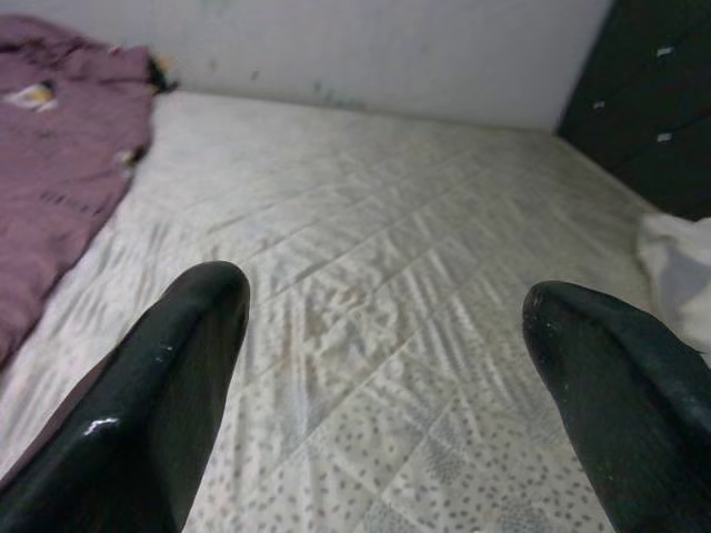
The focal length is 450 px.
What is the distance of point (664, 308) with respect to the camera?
2.601ft

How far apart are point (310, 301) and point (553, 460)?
1.228 ft

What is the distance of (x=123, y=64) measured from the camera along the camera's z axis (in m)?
1.13

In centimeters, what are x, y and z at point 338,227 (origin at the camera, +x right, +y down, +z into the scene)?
(-3.8, -7.6, 84.4)

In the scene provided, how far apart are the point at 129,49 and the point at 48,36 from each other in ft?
0.59

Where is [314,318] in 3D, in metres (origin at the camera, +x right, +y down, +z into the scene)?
(-0.062, 0.071, 0.644)

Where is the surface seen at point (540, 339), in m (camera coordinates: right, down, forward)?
(0.039, 0.015, 0.097)

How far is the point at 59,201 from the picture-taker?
0.73 meters

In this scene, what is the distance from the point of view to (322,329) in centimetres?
62.9

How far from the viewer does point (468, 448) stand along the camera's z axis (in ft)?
1.70

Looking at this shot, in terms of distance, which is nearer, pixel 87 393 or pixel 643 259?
pixel 87 393

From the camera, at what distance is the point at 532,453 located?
52.8 cm

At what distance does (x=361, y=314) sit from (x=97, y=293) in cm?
36.4

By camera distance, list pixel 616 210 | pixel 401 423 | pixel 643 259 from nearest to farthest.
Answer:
pixel 401 423 → pixel 643 259 → pixel 616 210

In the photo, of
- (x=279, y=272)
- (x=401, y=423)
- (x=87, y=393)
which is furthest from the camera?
(x=279, y=272)

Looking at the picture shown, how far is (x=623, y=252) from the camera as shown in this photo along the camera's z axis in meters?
0.98

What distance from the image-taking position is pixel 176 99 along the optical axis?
3.940 ft

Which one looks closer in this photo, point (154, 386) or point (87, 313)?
point (154, 386)

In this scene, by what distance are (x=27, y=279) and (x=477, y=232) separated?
75.9 centimetres

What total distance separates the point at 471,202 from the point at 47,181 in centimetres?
82.9

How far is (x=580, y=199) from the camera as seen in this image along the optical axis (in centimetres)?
117.3

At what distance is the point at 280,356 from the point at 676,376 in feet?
1.78

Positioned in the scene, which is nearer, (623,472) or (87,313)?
(623,472)
